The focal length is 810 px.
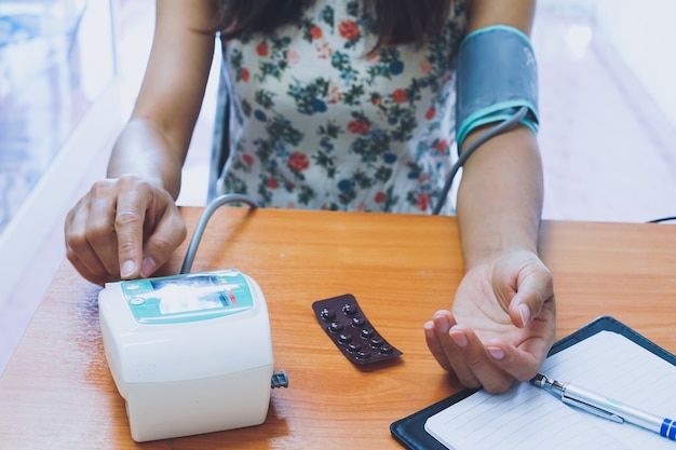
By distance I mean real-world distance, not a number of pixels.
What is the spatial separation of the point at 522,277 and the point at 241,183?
61 centimetres

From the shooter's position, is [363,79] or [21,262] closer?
[363,79]

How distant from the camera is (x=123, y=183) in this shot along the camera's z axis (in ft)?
2.55

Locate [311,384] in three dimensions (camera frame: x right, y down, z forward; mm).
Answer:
(-22, 133, 673)

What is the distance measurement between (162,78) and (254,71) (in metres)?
0.14

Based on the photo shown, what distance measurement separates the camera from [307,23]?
110 centimetres

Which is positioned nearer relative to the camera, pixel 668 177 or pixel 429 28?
pixel 429 28

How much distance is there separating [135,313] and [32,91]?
191cm

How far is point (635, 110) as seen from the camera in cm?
312

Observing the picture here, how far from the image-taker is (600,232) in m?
0.92

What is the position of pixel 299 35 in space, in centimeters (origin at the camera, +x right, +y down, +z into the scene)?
(-5, -26, 110)

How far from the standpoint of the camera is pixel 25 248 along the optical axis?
206 cm

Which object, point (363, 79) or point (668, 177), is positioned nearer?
point (363, 79)

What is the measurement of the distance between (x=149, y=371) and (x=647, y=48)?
3213 mm

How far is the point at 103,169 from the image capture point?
2518 millimetres

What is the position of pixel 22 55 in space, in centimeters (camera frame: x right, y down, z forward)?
(-86, -46, 220)

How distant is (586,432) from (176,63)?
69cm

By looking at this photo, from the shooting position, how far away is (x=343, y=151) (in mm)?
1167

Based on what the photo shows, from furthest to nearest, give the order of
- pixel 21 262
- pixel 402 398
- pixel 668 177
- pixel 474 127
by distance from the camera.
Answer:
pixel 668 177 > pixel 21 262 > pixel 474 127 > pixel 402 398

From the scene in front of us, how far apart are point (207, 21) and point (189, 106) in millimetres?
124

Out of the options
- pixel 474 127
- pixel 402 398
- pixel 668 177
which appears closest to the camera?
pixel 402 398

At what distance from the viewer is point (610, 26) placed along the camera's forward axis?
3.80 meters

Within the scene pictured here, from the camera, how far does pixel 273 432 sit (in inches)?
24.6
